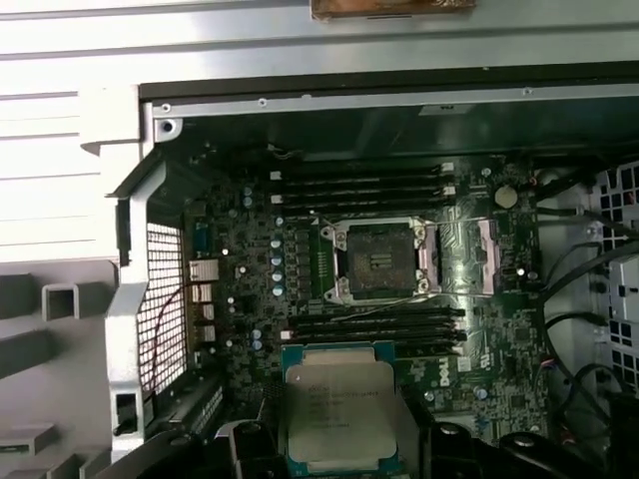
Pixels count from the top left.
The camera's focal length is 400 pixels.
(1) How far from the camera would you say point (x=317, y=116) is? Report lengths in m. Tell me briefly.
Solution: The depth is 0.218 metres.
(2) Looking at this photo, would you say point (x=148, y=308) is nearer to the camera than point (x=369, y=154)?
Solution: Yes.
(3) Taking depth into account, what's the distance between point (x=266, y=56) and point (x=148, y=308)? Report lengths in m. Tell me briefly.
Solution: Estimated: 0.265 metres.
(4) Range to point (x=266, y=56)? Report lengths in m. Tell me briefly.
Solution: Somewhere near 0.375 metres.
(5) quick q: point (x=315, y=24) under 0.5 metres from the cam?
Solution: Yes.
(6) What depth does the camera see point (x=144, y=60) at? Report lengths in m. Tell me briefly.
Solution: Close to 0.375 metres.
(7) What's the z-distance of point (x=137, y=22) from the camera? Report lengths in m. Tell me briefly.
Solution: I'd say 0.375 metres.
